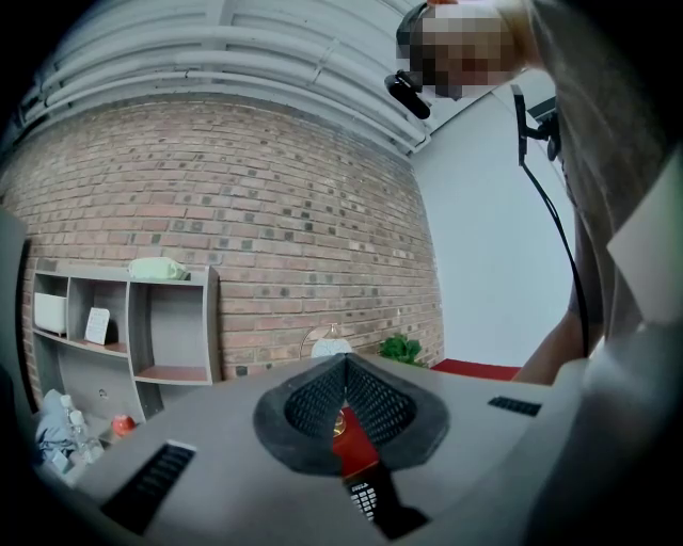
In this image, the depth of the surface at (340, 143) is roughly 0.956 meters.
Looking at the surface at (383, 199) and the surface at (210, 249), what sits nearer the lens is the surface at (210, 249).
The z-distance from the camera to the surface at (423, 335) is 0.974 meters.
